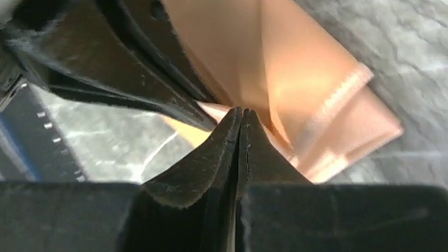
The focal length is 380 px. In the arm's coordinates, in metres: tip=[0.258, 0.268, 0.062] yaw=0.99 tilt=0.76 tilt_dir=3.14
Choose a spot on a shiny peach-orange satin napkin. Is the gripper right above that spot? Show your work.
Shiny peach-orange satin napkin: at (263, 57)
Going straight down, the gripper lands at: (264, 103)
Gap right in the image ≈ -0.004 m
Gap up in the image ≈ 0.019 m
Image right, in the arm's axes = (cos(yaw), sin(yaw)) = (cos(0.99), sin(0.99)) = (0.549, 0.836)
Image up, in the arm's axes = (-sin(yaw), cos(yaw)) = (-0.836, 0.549)
Move = gap right × image right + gap up × image up = -0.004 × (0.549, 0.836) + 0.019 × (-0.836, 0.549) = (-0.018, 0.007) m
Target = tip + move = (0.258, 0.268) + (-0.018, 0.007) = (0.240, 0.275) m
Length of the move = √((-0.018)² + 0.007²) = 0.019 m
Lined up (within 0.02 m)? 0.019 < 0.02, so yes
